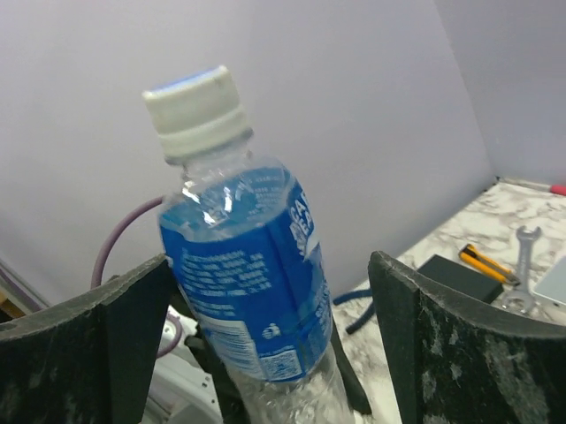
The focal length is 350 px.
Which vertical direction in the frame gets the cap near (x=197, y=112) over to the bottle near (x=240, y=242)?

Down

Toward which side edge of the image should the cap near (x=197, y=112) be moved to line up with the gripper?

Right

